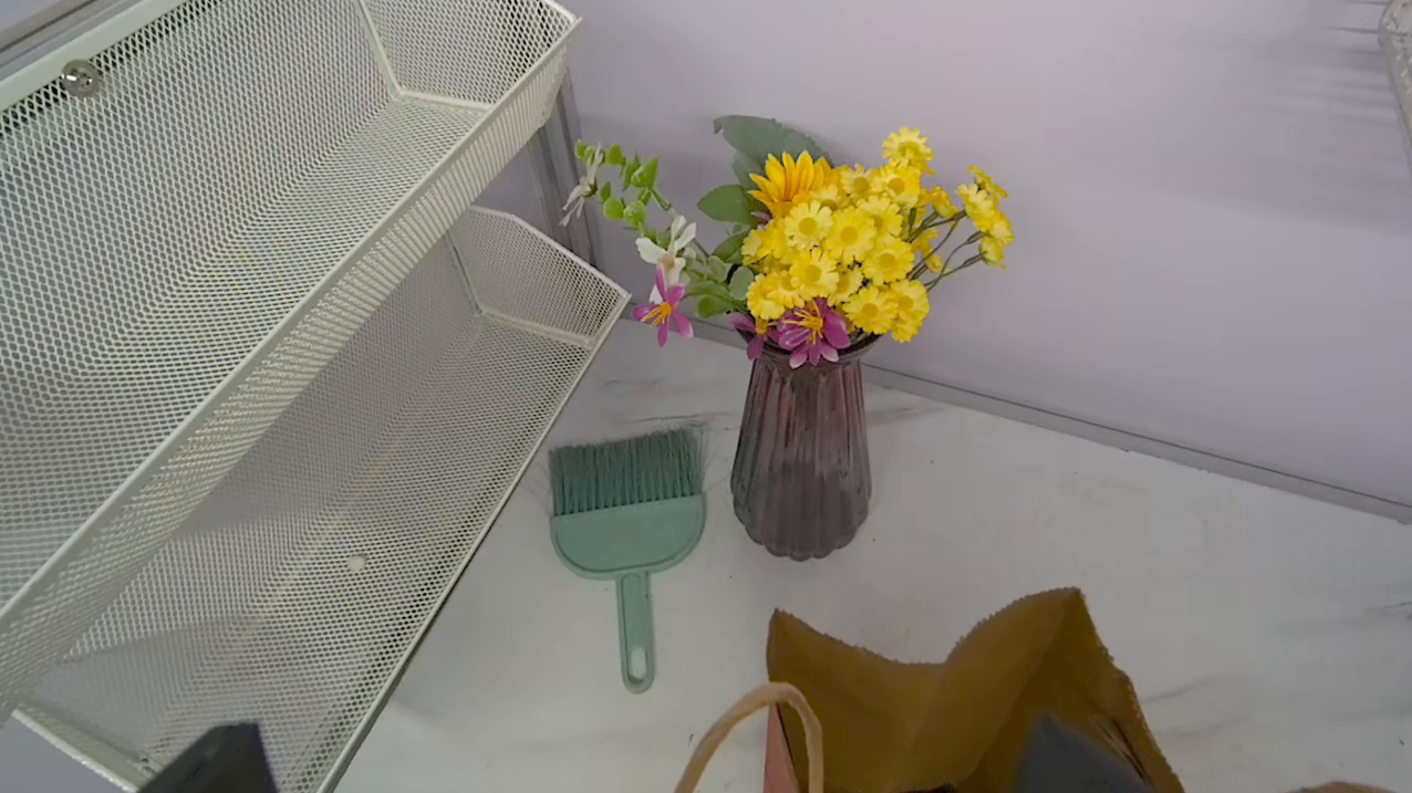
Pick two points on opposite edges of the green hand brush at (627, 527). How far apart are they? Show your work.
True size ≈ 18.7 cm
Edges: (626, 439), (631, 690)
Apparent size = sqrt((631 - 626)^2 + (690 - 439)^2) = 251 px
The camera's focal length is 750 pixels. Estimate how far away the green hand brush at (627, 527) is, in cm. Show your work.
Depth = focal length * true size / apparent size = 750 * 18.7 / 251 = 55.9 cm
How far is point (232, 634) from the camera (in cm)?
41.8
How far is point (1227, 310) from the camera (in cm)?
50.2
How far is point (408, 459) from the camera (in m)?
0.49
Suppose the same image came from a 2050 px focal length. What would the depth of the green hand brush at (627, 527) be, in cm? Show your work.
Depth = focal length * true size / apparent size = 2050 * 18.7 / 251 = 152.7 cm
